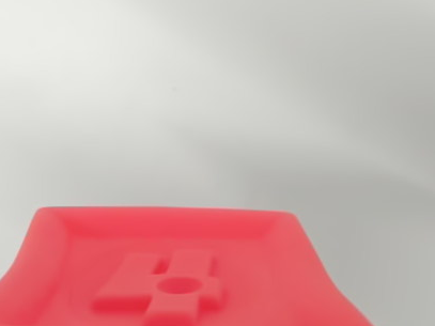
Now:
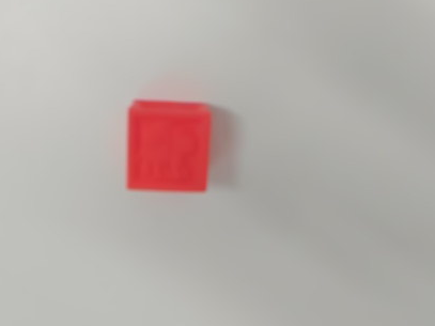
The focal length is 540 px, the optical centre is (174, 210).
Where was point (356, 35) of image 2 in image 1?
out of view
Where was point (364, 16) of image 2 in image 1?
out of view
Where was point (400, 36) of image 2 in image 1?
out of view
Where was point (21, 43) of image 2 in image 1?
out of view
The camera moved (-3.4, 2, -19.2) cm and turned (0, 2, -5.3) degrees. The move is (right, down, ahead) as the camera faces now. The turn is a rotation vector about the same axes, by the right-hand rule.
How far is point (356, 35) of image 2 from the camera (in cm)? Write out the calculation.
Same point in image 1: out of view, so can't triangulate
Depth ~ 38.9 cm
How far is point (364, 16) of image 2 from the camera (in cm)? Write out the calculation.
Same point in image 1: out of view, so can't triangulate
Depth ~ 38.5 cm
